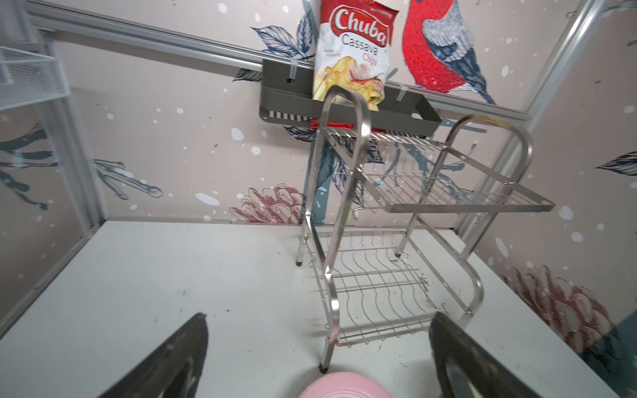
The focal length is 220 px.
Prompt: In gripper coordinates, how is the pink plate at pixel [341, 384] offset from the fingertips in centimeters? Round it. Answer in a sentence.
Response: To land the fingertips on the pink plate at pixel [341, 384], translate the gripper 4 centimeters to the right, 31 centimeters down and 12 centimeters forward.

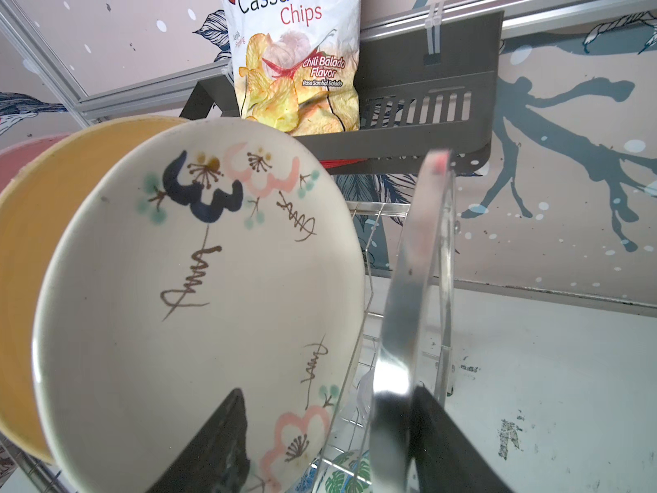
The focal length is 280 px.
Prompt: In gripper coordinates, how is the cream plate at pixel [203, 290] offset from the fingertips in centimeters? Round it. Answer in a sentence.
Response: To land the fingertips on the cream plate at pixel [203, 290], translate the gripper 6 centimeters to the left, 0 centimeters up and 6 centimeters forward.

